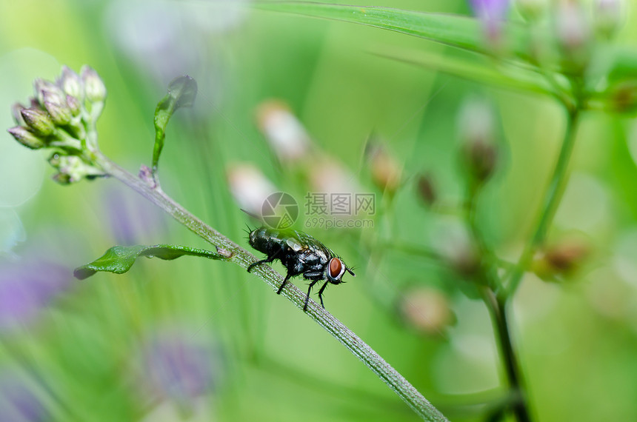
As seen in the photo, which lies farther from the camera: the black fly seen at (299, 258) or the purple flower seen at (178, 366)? purple flower
